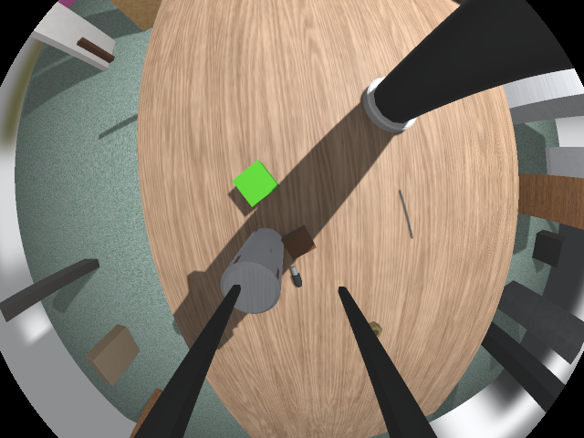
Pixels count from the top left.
Query: Between the can at (256,272) and the block at (298,242), which is at greater depth?
Result: block
Query: Which is closer: the spot at (169,274), the spot at (154,123)?
Result: spot at (154,123)
Query: How far does the plug at (296,276) sit from the block at (298,242)? Measure in m. Digits only.
Result: 0.057
Query: How far apart are the can at (256,272) and the spot at (432,212) in real space, point to point? Measure in m. Digits only.
Result: 0.306
Query: Say which is more distant from the camera: the spot at (73,241) or the spot at (306,291).
Result: spot at (73,241)
